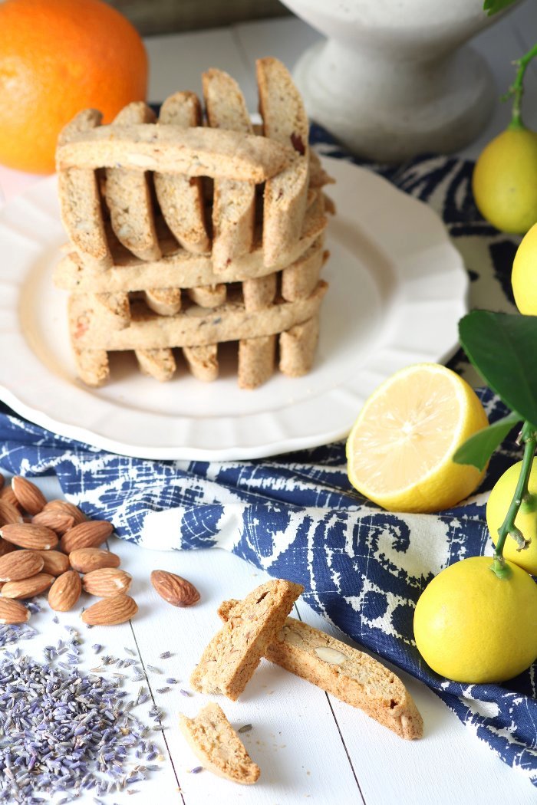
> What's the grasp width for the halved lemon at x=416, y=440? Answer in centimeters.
around 5.5 cm
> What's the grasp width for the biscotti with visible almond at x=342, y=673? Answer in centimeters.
around 1.9 cm
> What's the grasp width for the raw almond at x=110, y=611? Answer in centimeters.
around 1.0 cm
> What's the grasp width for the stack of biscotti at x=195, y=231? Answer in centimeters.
around 11.2 cm
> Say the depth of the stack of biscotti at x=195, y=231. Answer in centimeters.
around 63.0 cm
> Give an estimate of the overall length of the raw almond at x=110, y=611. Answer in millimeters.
around 22 mm
